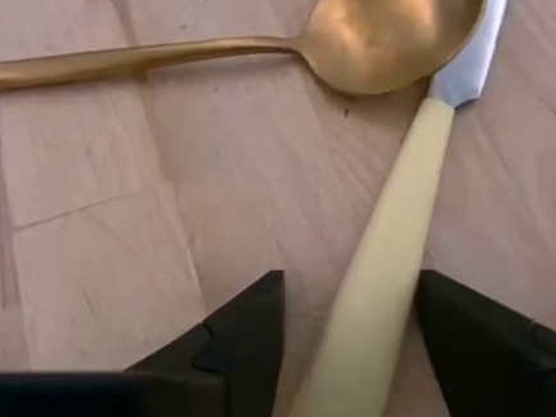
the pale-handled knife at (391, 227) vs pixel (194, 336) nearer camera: Pixel (194, 336)
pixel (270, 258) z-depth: 3.8in
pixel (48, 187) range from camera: 4.2in
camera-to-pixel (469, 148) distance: 4.1in
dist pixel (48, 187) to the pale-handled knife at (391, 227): 3.3in
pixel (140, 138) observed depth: 4.3in
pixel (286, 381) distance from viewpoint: 3.6in
